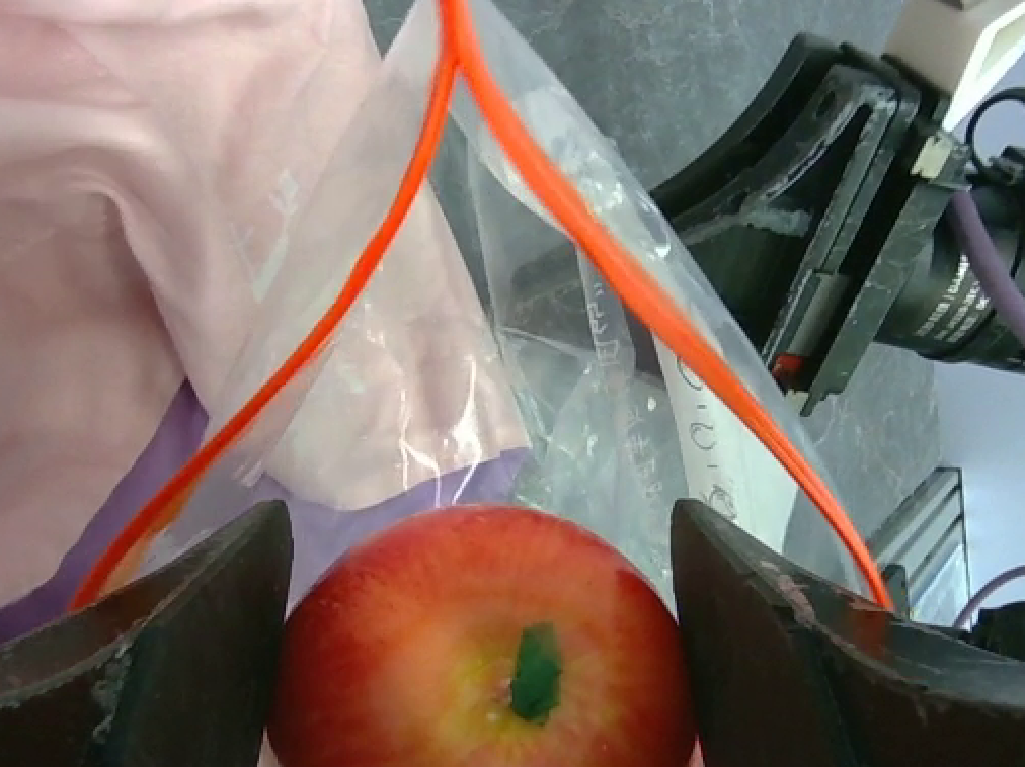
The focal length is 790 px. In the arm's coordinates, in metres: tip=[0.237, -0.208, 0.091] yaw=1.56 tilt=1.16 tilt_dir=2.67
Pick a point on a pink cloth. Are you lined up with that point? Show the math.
Pink cloth: at (77, 114)
Spot straight below the gripper: (276, 509)
Error right in the picture ≈ -0.065 m
Error up in the picture ≈ 0.066 m
Picture right, in the arm's axes = (cos(yaw), sin(yaw)) = (cos(1.56), sin(1.56)) = (0.011, 1.000)
Picture up, in the arm's axes = (-sin(yaw), cos(yaw)) = (-1.000, 0.011)
Move = error right × picture right + error up × picture up = -0.065 × (0.011, 1.000) + 0.066 × (-1.000, 0.011) = (-0.067, -0.064) m
New position = tip + move = (0.237, -0.208) + (-0.067, -0.064) = (0.170, -0.272) m
Distance to move = √((-0.067)² + (-0.064)²) = 0.093 m
Lined up (within 0.02 m)? 0.093 ≥ 0.02, so no
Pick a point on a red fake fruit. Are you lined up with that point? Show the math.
Red fake fruit: at (483, 729)
Spot straight below the gripper: (276, 509)
Error right in the picture ≈ -0.035 m, after correcting for the viewing angle (in raw pixels, the point is right of the landing spot)
Error up in the picture ≈ -0.023 m
Picture right, in the arm's axes = (cos(yaw), sin(yaw)) = (cos(1.56), sin(1.56)) = (0.011, 1.000)
Picture up, in the arm's axes = (-sin(yaw), cos(yaw)) = (-1.000, 0.011)
Move = error right × picture right + error up × picture up = -0.035 × (0.011, 1.000) + (-0.023) × (-1.000, 0.011) = (0.023, -0.035) m
New position = tip + move = (0.237, -0.208) + (0.023, -0.035) = (0.260, -0.243) m
Distance to move = √(0.023² + (-0.035)²) = 0.042 m
Lined up (within 0.02 m)? 0.042 ≥ 0.02, so no
